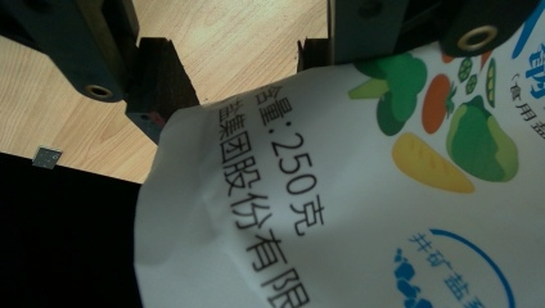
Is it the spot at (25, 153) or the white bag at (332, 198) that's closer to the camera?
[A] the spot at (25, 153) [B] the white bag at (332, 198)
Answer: [B]
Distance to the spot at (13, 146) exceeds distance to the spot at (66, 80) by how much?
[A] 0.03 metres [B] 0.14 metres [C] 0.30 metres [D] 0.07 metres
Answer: [D]
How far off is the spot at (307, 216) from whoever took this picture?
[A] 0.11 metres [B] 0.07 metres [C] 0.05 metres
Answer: [C]
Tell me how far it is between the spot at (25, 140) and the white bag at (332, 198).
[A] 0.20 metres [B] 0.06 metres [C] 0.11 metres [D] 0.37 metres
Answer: [D]
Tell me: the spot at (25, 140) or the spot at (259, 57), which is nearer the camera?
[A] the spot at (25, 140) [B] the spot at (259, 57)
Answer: [B]
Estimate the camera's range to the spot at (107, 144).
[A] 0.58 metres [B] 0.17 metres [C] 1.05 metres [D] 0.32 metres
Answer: [D]
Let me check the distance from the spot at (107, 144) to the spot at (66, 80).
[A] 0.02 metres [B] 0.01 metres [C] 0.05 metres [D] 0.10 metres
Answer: [D]
